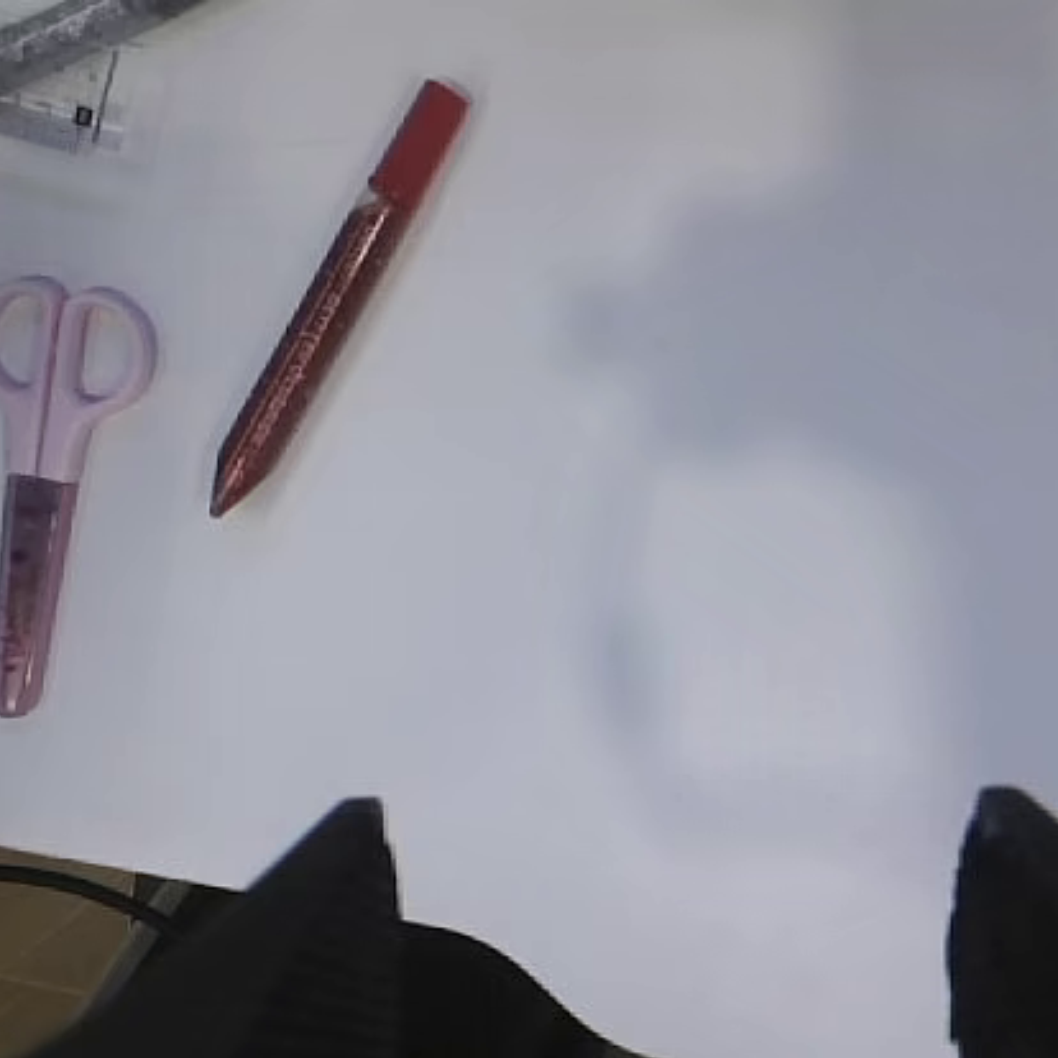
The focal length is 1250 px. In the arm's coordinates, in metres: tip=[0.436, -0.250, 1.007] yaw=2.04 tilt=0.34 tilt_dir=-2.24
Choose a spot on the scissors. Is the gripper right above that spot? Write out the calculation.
Scissors: at (47, 402)
Going straight down, the gripper lands at: (773, 569)
Offset right in the picture ≈ -0.203 m
Offset up in the picture ≈ 0.044 m
Picture right, in the arm's axes = (cos(yaw), sin(yaw)) = (cos(2.04), sin(2.04)) = (-0.452, 0.892)
Picture up, in the arm's axes = (-sin(yaw), cos(yaw)) = (-0.892, -0.452)
Move = offset right × picture right + offset up × picture up = -0.203 × (-0.452, 0.892) + 0.044 × (-0.892, -0.452) = (0.053, -0.201) m
Target = tip + move = (0.436, -0.250) + (0.053, -0.201) = (0.489, -0.451) m
Distance to move = √(0.053² + (-0.201)²) = 0.208 m
Lined up (within 0.02 m)? 0.208 ≥ 0.02, so no
